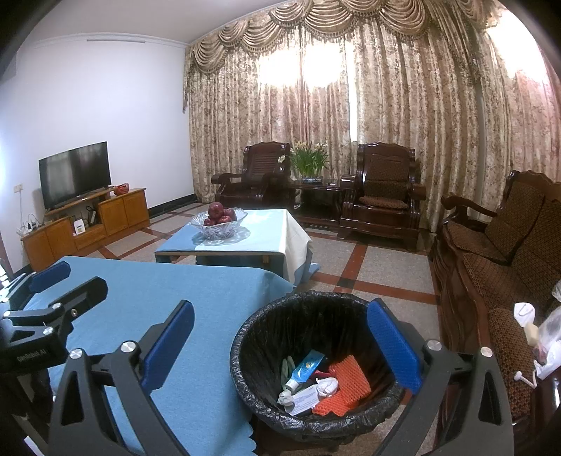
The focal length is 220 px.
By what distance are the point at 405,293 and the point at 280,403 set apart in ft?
3.88

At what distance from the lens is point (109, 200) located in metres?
2.23

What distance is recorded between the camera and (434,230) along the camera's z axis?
2198mm

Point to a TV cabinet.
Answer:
(88, 225)

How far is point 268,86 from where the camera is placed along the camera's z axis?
8.573 ft

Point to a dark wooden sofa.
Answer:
(501, 267)

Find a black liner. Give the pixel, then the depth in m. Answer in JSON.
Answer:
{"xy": [316, 361], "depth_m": 0.502}

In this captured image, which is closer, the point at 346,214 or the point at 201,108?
the point at 346,214

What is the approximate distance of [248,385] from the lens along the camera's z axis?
286 mm

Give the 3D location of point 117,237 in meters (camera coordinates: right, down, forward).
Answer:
(-2.302, -0.013, 2.416)

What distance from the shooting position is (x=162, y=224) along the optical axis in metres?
2.88

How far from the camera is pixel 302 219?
2.49 m

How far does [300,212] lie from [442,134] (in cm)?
207.9

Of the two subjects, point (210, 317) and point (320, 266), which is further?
point (320, 266)

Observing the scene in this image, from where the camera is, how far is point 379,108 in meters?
2.09

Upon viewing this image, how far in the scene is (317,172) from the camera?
2.29m

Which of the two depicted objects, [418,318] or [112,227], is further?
[112,227]

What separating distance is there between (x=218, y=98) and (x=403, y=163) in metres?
3.12

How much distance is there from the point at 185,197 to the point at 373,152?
3431 millimetres

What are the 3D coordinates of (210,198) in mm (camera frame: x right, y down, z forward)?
(-1350, -778, 3936)
